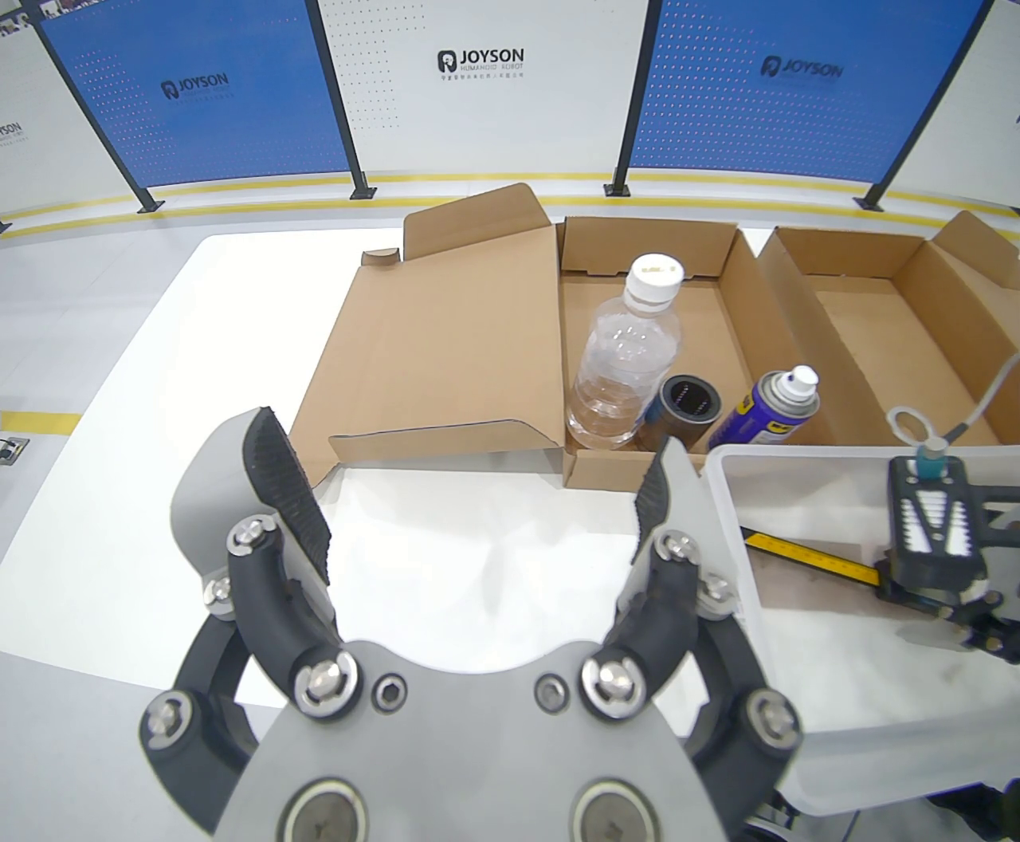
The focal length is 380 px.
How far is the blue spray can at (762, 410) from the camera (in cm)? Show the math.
True size ≈ 4.6 cm
Edge pixels: (747, 395), (789, 437)
Size in the image = √((789 − 747)² + (437 − 395)²) = 59 px
Depth = focal length × true size / size in the image = 380 × 4.6 / 59 = 29.6 cm
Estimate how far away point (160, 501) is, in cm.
35.9
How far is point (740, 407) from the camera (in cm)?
30.8
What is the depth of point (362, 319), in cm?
46.3
